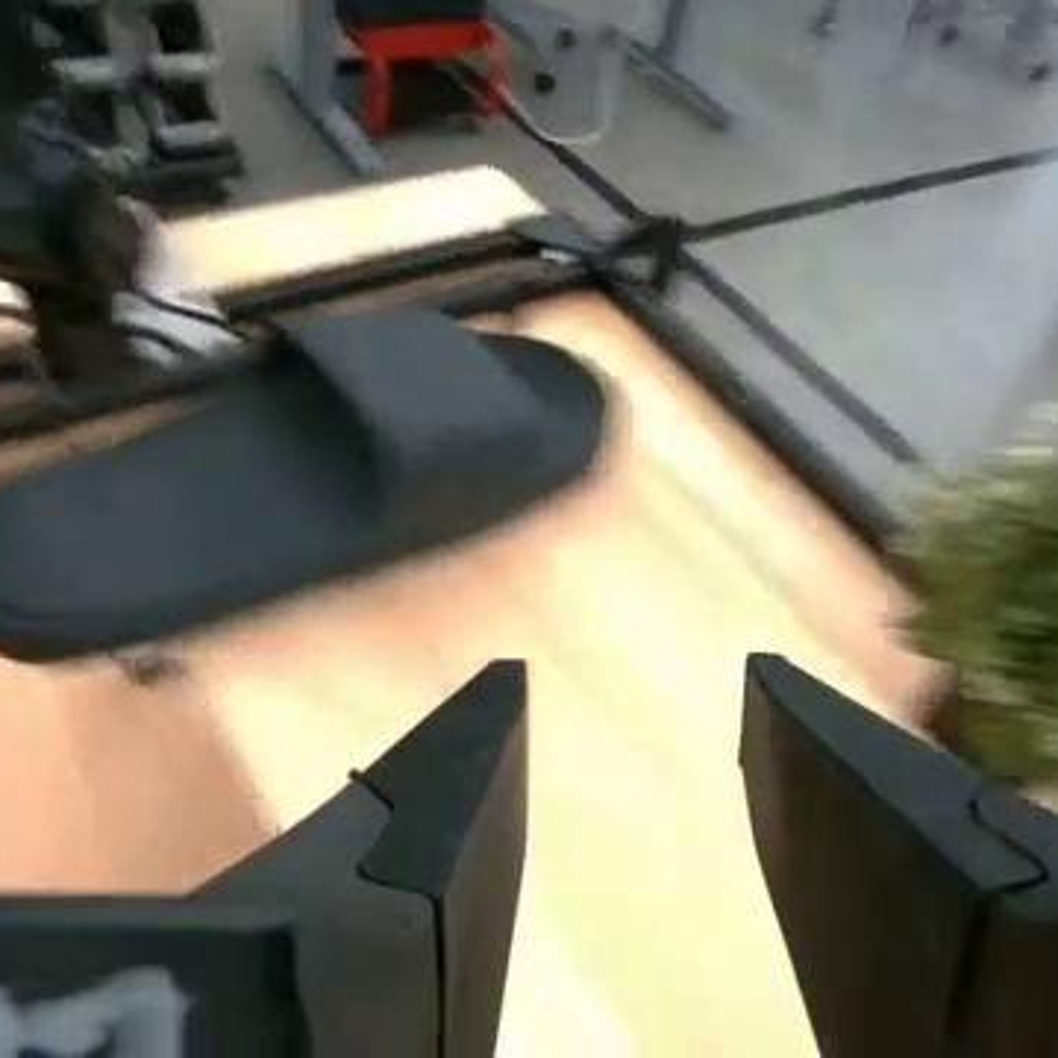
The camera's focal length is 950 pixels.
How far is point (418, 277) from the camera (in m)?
0.690
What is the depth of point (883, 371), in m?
2.191
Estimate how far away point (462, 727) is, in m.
0.085
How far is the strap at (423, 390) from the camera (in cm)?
34.6
